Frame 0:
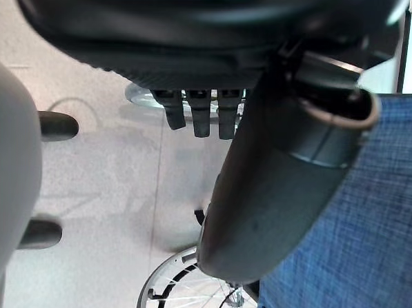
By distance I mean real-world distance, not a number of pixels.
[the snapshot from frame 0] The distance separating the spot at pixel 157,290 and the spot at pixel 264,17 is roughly seven hundred forty-seven millimetres.
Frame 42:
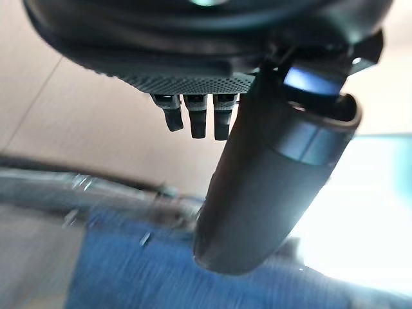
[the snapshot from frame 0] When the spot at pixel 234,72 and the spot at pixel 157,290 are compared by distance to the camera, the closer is the spot at pixel 234,72.
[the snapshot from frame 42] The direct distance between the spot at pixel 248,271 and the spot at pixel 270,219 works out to thirty-one millimetres.
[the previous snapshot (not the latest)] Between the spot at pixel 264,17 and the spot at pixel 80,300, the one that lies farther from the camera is the spot at pixel 80,300.
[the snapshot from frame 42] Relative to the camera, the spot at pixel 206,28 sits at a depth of forty-six millimetres.
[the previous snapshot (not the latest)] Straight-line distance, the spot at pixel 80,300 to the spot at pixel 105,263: one hundred twenty-five millimetres.
